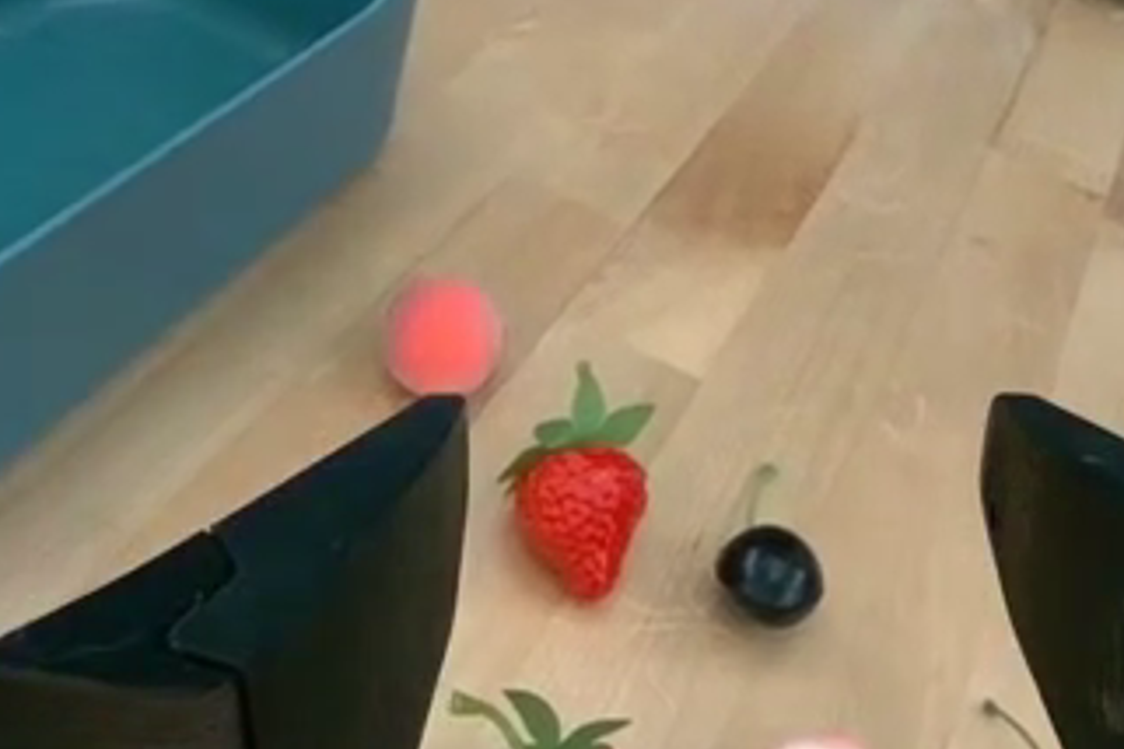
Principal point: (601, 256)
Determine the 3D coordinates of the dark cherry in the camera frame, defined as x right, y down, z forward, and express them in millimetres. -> (39, 72, 266)
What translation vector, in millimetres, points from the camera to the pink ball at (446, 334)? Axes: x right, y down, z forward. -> (-42, 21, 304)
